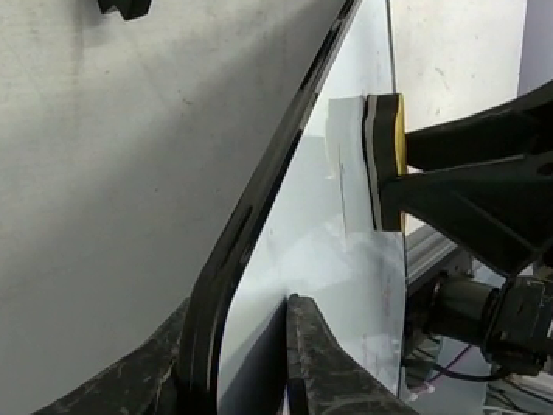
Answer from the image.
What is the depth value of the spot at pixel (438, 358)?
about 660 mm
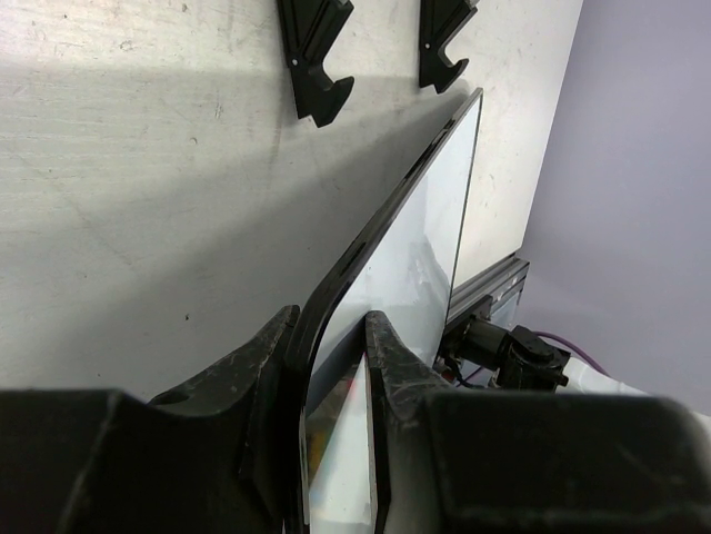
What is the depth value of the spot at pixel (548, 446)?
about 32 mm
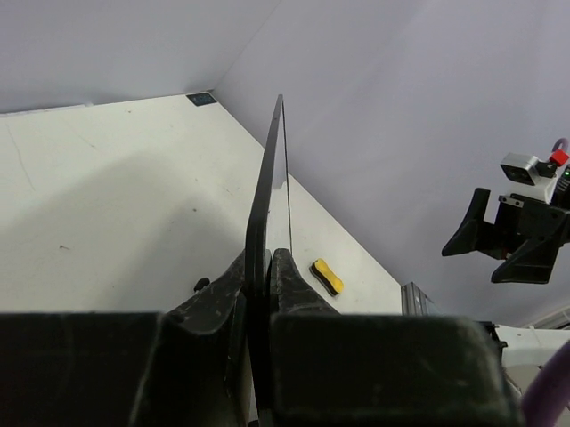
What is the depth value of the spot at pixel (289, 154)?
about 912 mm
